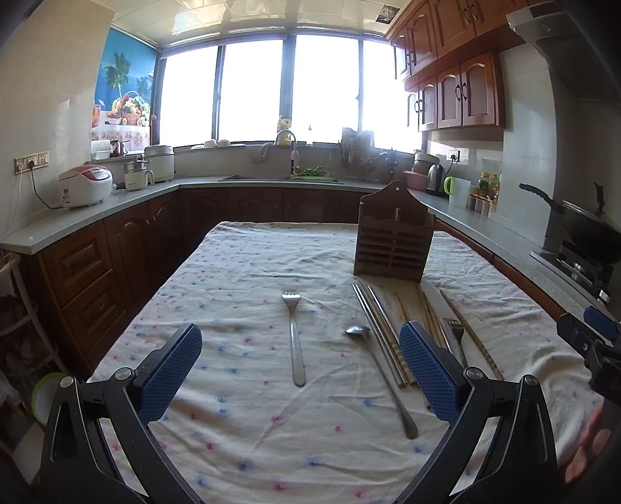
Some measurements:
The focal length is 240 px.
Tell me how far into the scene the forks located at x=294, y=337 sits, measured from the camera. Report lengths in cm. 29.2 cm
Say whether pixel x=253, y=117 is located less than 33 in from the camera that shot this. no
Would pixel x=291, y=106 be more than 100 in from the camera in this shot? no
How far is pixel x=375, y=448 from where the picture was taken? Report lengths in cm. 15.1 cm
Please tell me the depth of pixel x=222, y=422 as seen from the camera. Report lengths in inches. 6.8 in
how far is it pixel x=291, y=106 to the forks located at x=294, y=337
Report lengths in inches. 82.8 in
